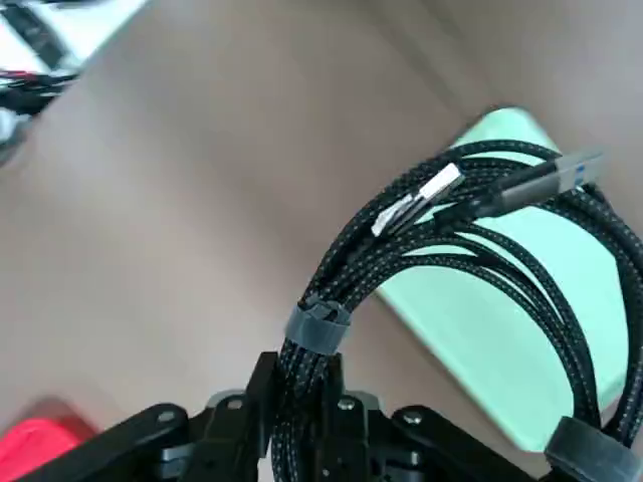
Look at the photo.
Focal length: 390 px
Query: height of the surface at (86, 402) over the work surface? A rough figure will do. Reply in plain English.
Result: Relative to the work surface, the height of the surface at (86, 402) is 0 millimeters.
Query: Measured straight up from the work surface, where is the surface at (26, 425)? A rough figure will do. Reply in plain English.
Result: Relative to the work surface, the height of the surface at (26, 425) is 29 millimeters.
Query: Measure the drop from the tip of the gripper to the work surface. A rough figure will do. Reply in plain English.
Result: The tool tip's height over the work surface is 324 millimeters.
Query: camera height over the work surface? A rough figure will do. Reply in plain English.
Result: The camera is 475 millimeters above the work surface.
